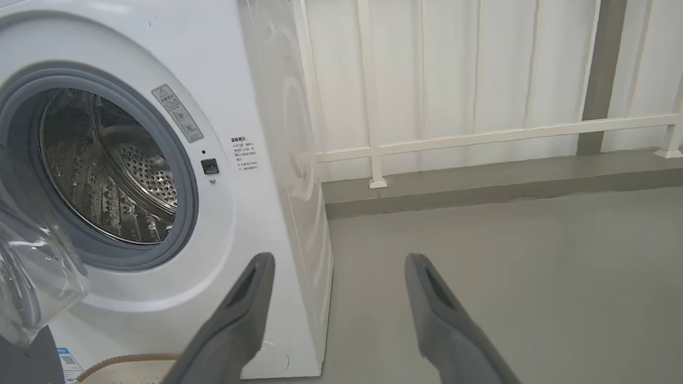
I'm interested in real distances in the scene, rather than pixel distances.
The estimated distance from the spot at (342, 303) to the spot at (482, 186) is 28 inches.
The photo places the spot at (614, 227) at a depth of 38 inches.
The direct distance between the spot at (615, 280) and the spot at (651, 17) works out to 34 inches.
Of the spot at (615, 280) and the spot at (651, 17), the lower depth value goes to the spot at (615, 280).
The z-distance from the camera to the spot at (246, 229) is 19 inches.
